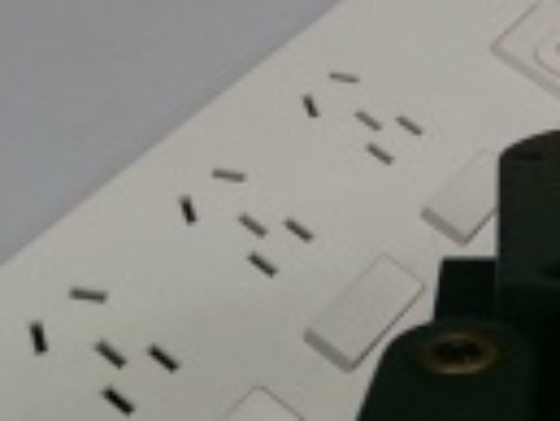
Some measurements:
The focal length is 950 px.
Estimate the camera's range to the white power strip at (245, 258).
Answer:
About 23.4 cm
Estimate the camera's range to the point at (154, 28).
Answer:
About 30.5 cm
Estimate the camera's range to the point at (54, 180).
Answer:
About 27.6 cm
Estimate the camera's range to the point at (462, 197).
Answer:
About 24.1 cm
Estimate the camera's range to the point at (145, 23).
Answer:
About 30.6 cm
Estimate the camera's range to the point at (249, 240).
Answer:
About 23.7 cm
